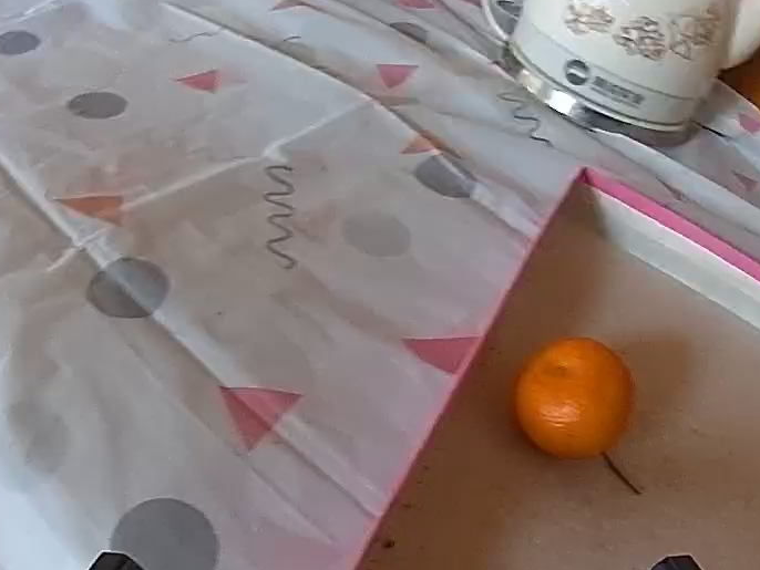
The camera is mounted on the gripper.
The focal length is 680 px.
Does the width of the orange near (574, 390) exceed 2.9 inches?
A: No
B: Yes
A
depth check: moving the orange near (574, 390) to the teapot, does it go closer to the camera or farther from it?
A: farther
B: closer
A
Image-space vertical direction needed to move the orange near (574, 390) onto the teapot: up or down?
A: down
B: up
B
